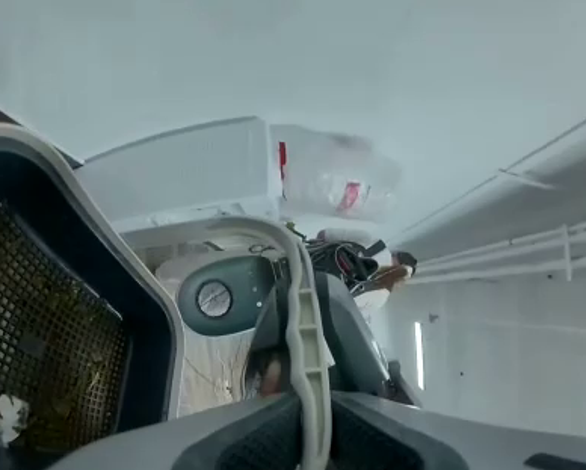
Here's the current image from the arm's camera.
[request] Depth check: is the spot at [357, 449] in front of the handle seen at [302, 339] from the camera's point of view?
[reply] Yes
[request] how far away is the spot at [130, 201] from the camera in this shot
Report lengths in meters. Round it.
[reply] Roughly 0.67 m
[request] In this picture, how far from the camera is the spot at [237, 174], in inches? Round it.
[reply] Roughly 27 in
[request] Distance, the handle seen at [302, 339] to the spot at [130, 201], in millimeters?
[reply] Roughly 786 mm
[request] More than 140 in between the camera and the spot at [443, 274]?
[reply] No
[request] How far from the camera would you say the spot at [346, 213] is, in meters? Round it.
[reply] Roughly 0.85 m
